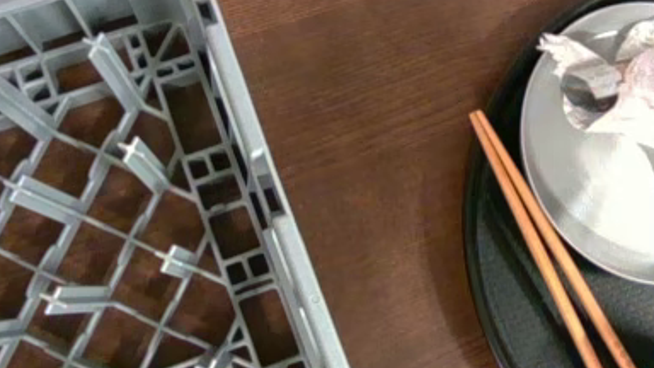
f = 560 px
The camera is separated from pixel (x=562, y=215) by 361 mm.
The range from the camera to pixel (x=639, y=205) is 370 mm.
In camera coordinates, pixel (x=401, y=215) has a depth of 357 mm.
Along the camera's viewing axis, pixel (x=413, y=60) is 379 mm out.
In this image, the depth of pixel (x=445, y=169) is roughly 366 mm.
